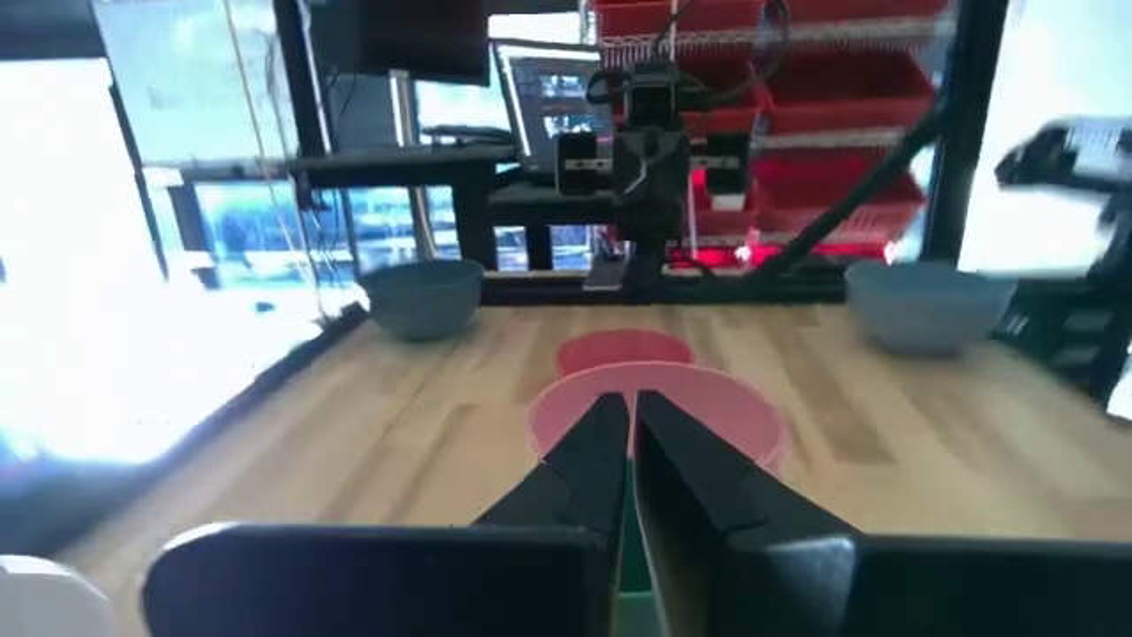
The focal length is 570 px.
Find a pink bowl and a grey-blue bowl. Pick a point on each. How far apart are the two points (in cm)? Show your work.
Pink bowl: pixel (614, 345), depth ≈ 55.1 cm
Grey-blue bowl: pixel (421, 292), depth ≈ 63.3 cm
Gap across the image ≈ 21.4 cm
Depth gap = 63.3 - 55.1 = 8.2 cm
Straight-line distance = √(gap across the image² + depth gap²) = √(21.4² + 8.2²) = 22.9 cm
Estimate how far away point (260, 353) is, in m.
0.614
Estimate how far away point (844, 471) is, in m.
0.379
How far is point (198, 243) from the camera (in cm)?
290.0
